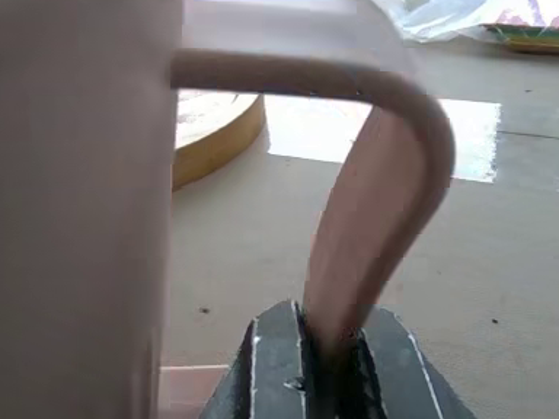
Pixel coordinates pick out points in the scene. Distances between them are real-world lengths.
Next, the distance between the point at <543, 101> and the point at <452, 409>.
around 212 mm

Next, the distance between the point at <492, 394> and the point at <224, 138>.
around 127 mm

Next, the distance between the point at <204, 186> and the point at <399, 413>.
around 146 mm

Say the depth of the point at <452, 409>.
around 68 mm

